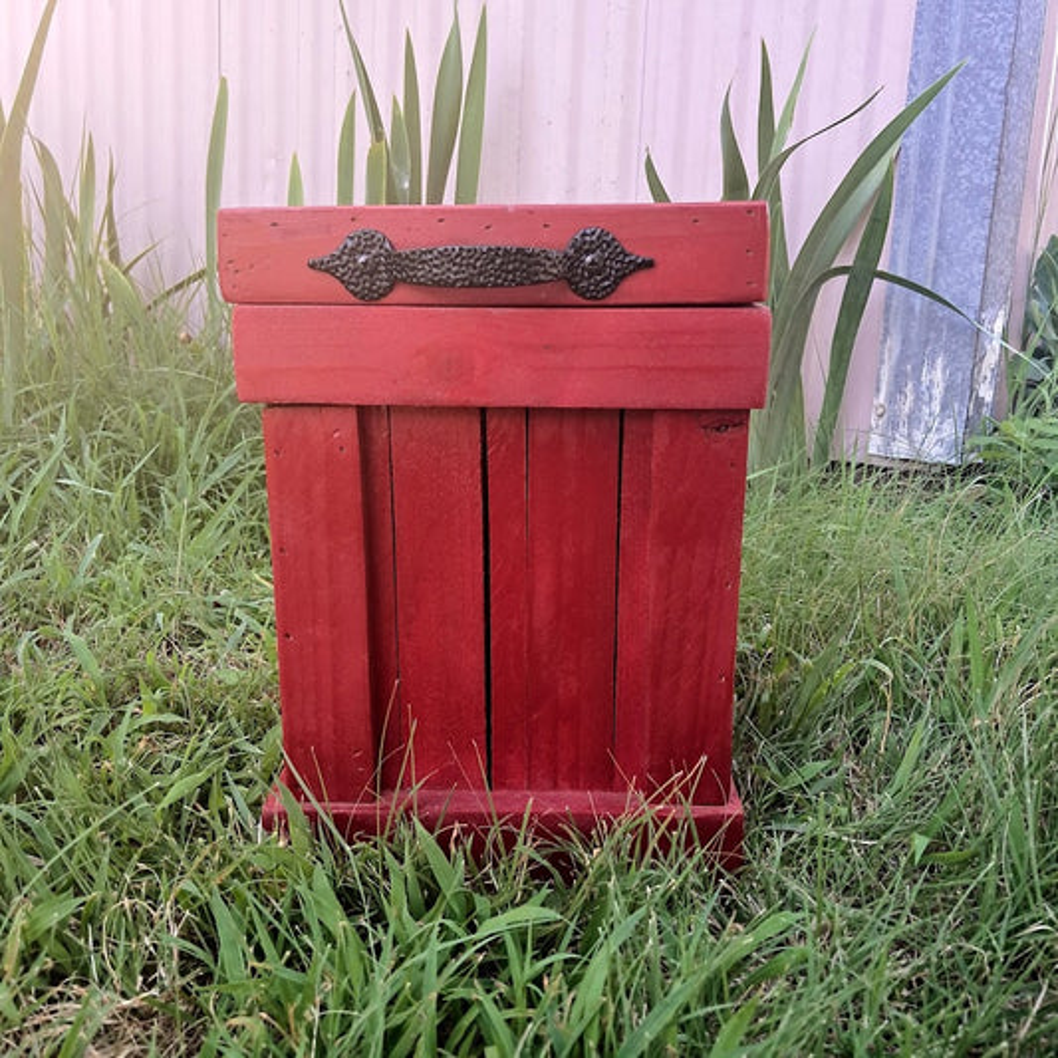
width (the rustic red wood box): 0.31 m
the rustic red wood box depth value: 1.12 m
the wood plank near [644, 231] length: 0.34 m
